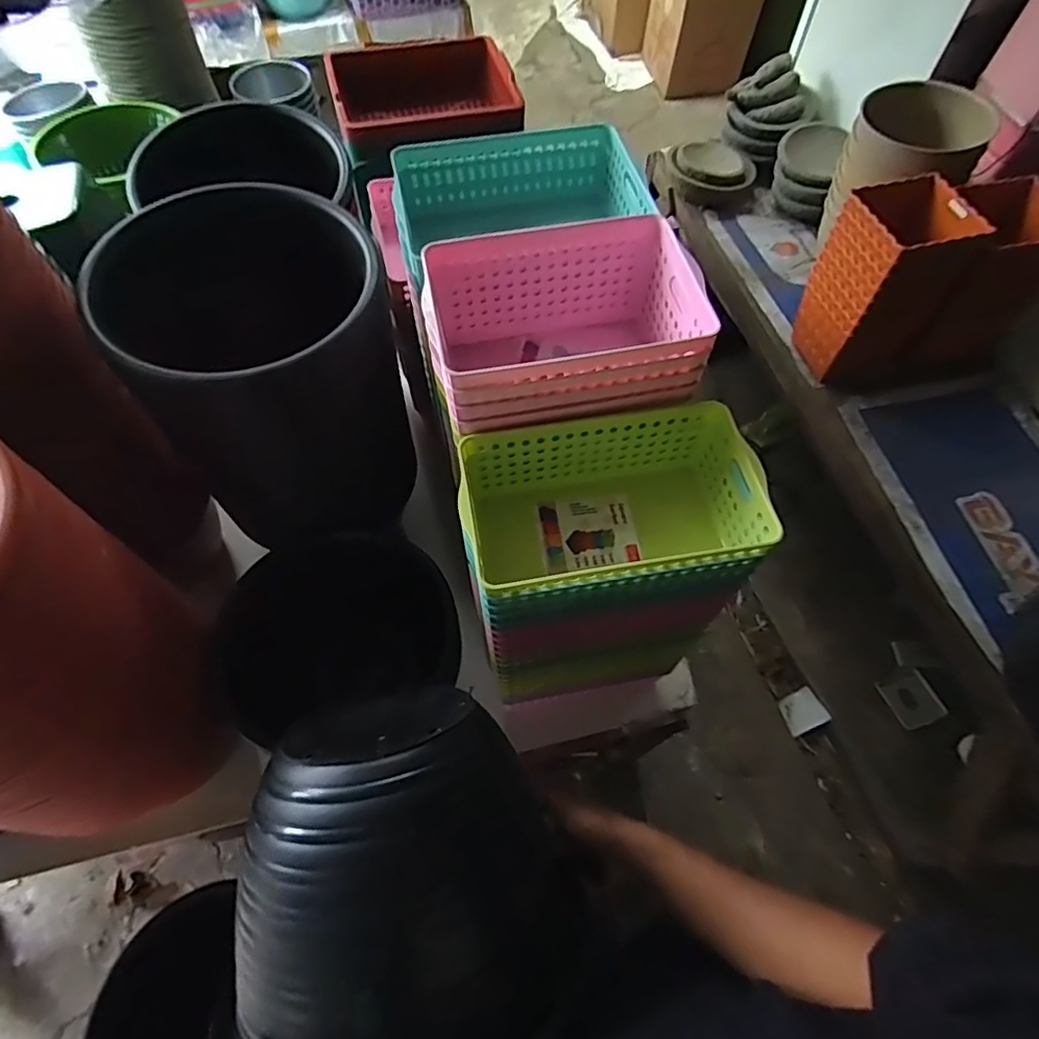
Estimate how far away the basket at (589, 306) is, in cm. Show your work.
Endpoints: (433, 313), (698, 278)
Actual size ≈ 28.7 cm
Size in pixels = sqrt((698 - 433)^2 + (313 - 278)^2) = 267 px
Focal length ≈ 580 px
Depth = focal length * actual size / size in pixels = 580 * 28.7 / 267 = 62.3 cm
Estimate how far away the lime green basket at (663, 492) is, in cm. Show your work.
Endpoints: (460, 520), (766, 475)
Actual size ≈ 32.1 cm
Size in pixels = sqrt((766 - 460)^2 + (520 - 475)^2) = 309 px
Depth = focal length * actual size / size in pixels = 580 * 32.1 / 309 = 60.3 cm
